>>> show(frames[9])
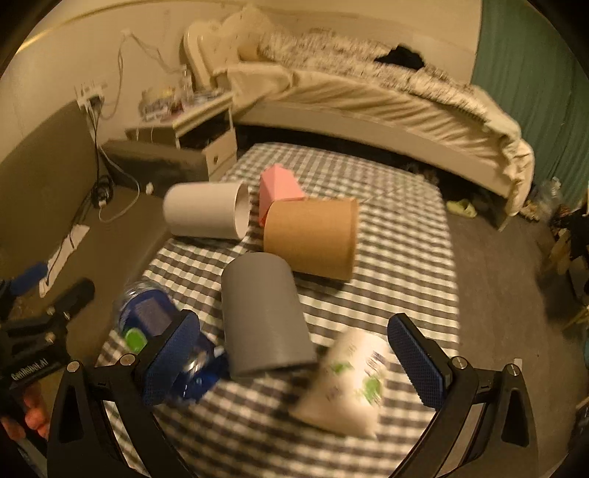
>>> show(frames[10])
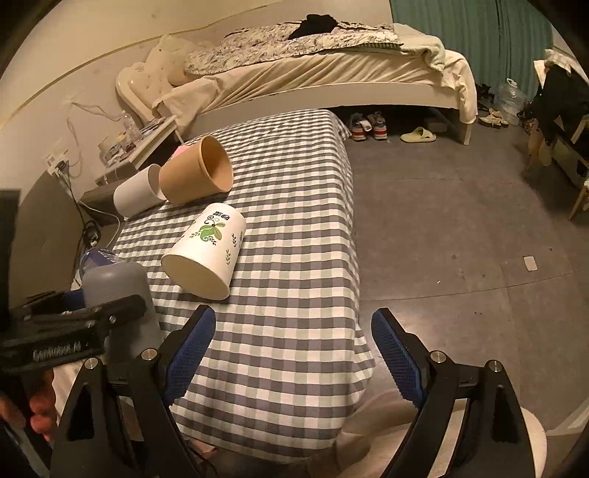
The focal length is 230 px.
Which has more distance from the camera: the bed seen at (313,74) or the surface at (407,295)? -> bed seen at (313,74)
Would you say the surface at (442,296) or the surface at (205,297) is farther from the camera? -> surface at (442,296)
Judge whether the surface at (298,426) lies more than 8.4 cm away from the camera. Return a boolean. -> True
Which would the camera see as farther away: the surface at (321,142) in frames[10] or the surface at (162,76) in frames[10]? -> surface at (162,76) in frames[10]
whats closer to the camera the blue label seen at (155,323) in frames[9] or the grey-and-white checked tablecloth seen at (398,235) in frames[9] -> blue label
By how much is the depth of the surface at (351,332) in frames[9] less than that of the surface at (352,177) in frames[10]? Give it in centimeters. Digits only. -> 86.5
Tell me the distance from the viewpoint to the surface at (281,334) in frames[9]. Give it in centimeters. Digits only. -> 15.0
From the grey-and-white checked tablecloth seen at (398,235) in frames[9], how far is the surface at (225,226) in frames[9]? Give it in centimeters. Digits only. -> 22.9
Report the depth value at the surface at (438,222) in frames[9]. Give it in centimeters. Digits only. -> 31.8
